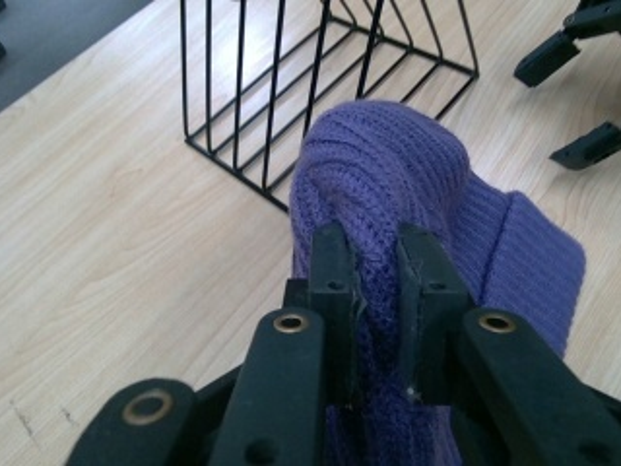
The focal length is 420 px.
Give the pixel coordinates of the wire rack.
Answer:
[303, 88]

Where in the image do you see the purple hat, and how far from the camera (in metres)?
(398, 183), 0.116 metres

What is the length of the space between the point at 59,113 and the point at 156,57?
4.15 inches

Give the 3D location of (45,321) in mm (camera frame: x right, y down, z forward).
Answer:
(-181, 60, 293)

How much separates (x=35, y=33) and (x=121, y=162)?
1.649 m

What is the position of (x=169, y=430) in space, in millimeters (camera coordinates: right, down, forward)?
(-18, 25, 53)

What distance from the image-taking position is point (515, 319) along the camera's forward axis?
70 mm

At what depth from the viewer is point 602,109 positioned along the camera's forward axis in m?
0.304

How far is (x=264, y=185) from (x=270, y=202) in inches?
0.54

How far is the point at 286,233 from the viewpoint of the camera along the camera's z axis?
295 mm

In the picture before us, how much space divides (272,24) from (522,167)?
27.9cm

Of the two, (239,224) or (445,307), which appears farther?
(239,224)

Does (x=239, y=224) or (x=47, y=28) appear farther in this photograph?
(x=47, y=28)

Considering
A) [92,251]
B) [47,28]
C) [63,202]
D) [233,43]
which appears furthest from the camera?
[47,28]

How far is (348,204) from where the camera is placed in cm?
11.1

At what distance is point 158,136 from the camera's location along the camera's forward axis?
0.365 meters

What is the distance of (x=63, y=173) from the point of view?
1.185ft

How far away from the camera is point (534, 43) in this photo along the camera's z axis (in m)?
0.349

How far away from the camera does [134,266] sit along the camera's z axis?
0.303 meters
